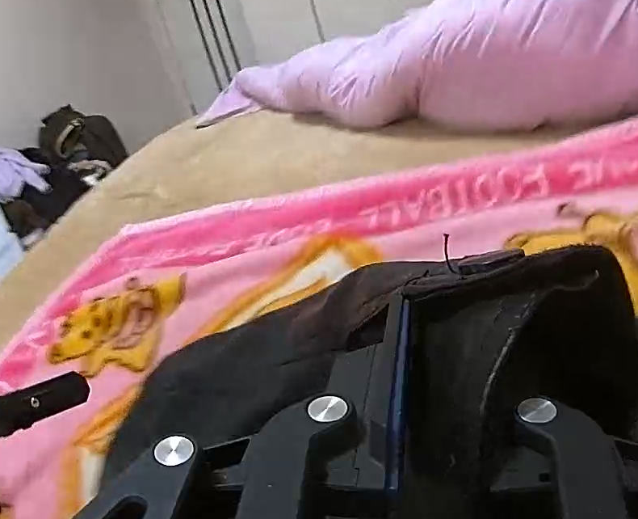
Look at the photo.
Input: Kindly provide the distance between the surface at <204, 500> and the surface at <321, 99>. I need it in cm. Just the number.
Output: 109.0
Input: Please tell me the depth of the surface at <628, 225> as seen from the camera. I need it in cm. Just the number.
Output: 41.6
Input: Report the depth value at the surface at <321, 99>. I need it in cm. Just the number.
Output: 108.7
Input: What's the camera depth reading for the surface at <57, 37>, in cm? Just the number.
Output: 241.0
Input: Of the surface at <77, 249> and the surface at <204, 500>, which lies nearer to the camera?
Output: surface at <204, 500>
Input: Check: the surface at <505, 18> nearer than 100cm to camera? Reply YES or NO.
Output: YES
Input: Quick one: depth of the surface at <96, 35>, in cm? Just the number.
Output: 273.7
